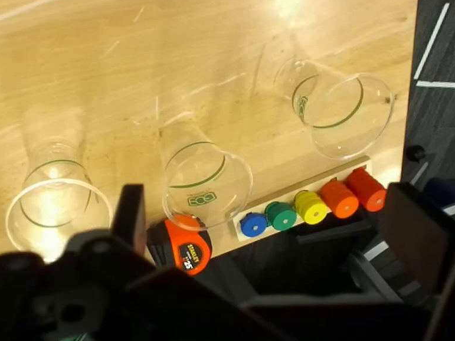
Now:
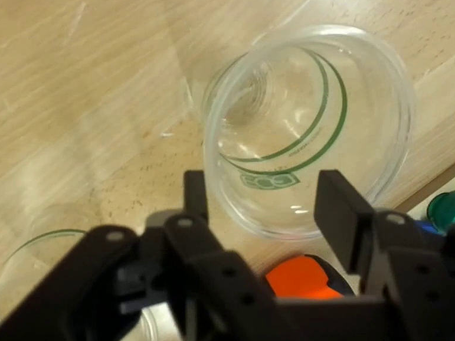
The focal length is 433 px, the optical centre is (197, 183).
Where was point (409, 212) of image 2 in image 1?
[256, 206]
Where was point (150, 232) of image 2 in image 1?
on the gripper
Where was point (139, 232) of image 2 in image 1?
[102, 173]
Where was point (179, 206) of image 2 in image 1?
[130, 165]
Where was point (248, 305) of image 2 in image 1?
on the gripper
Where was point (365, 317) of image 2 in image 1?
on the gripper
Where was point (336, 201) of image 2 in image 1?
on the gripper
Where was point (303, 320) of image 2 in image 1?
on the gripper
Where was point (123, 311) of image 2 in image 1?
on the gripper
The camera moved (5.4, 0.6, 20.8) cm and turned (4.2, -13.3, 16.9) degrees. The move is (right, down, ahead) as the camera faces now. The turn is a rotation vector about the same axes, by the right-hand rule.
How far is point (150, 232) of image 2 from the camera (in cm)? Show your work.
In image 1: it moves with the camera, so can't triangulate
Depth ≈ 12.9 cm
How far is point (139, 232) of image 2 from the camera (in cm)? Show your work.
In image 1: (102, 173)
Lens distortion: small
Corrected for the turn = (102, 173) rotated by (-4.2, 13.3, -16.9) degrees = (208, 217)
Parallax in x = 208 − 139 = 69 px
Pixels from centre = 208 − 197 = 11 px
Depth = (focal length × move right − pixels from centre × move ahead) / parallax = (433 × 5.4 − 11 × 20.8) / 69 = (2338.2 − 228.8) / 69 = 2109.4 / 69 = 30.6 cm
